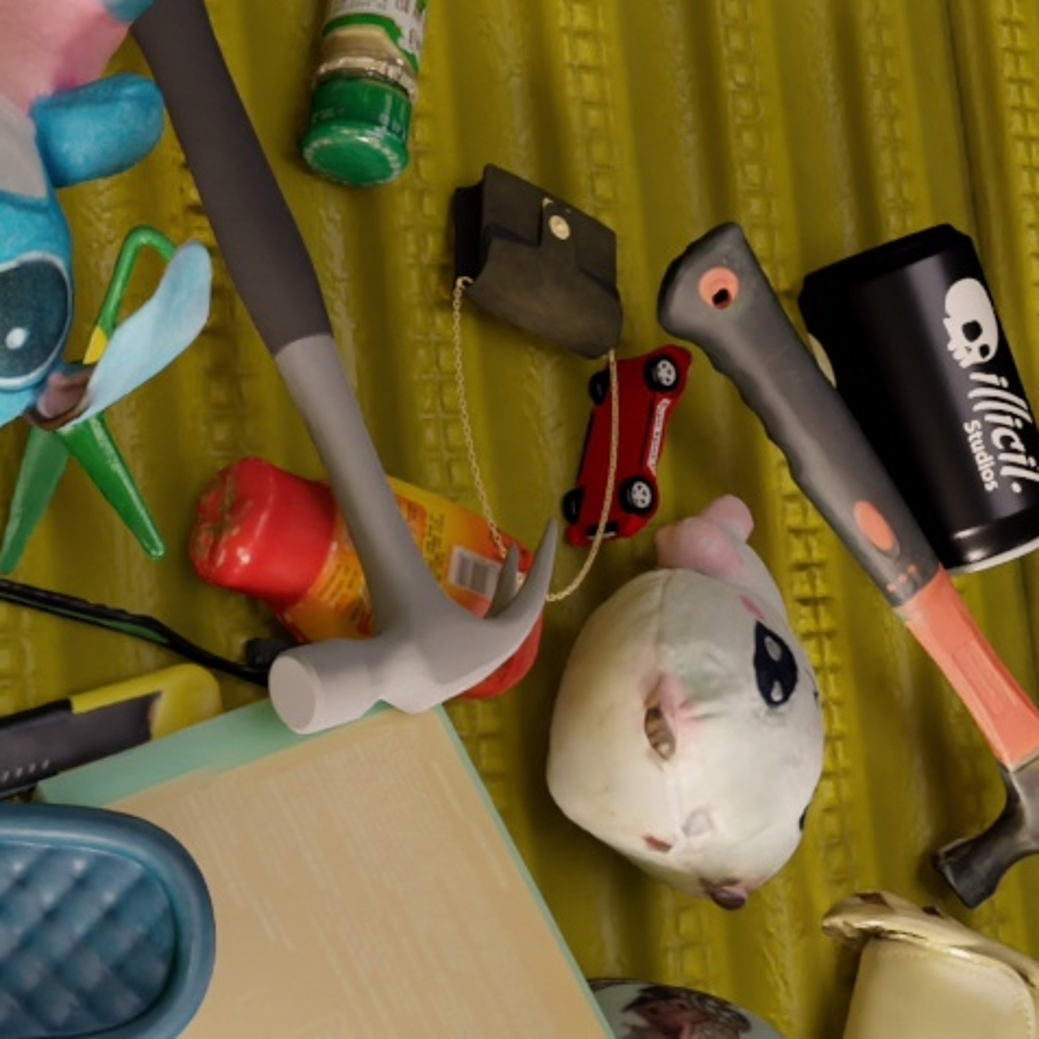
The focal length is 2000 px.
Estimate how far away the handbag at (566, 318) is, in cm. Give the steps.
Opposite edges: (553, 196), (553, 601)
Actual size ≈ 15.7 cm
Size in pixels = 601 - 196 = 405 px
Distance from the camera = focal length · actual size / size in pixels = 2000 · 15.7 / 405 = 77.5 cm
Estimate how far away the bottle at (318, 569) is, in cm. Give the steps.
Opposite edges: (195, 504), (541, 629)
Actual size ≈ 13.4 cm
Size in pixels = √((541 - 195)² + (629 - 504)²) = 368 px
Distance from the camera = focal length · actual size / size in pixels = 2000 · 13.4 / 368 = 72.8 cm
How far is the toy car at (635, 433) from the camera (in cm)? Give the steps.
Opposite edges: (653, 349), (610, 539)
Actual size ≈ 8.0 cm
Size in pixels = √((653 - 610)² + (539 - 349)²) = 195 px
Distance from the camera = focal length · actual size / size in pixels = 2000 · 8.0 / 195 = 82.1 cm
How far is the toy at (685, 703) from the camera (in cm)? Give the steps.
Opposite edges: (722, 496), (722, 907)
Actual size ≈ 16.2 cm
Size in pixels = 907 - 496 = 411 px
Distance from the camera = focal length · actual size / size in pixels = 2000 · 16.2 / 411 = 78.8 cm
